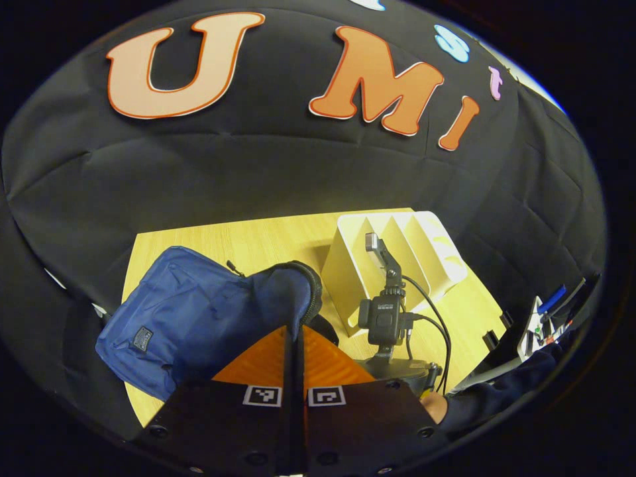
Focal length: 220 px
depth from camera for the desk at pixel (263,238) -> 24.0 in.
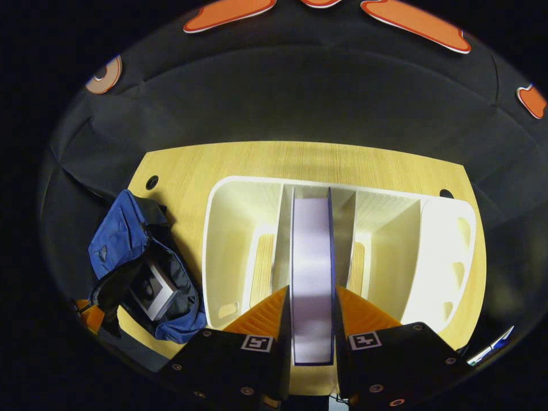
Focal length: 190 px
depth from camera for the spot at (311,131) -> 14.8 in.
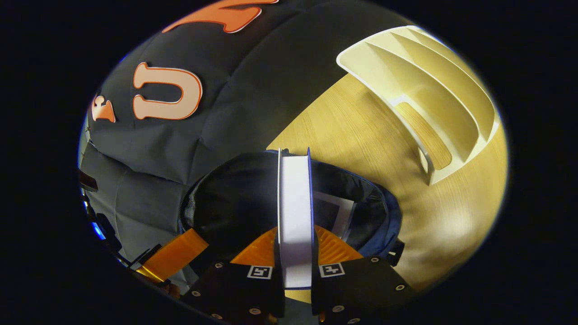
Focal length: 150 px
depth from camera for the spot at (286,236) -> 4.4 in.
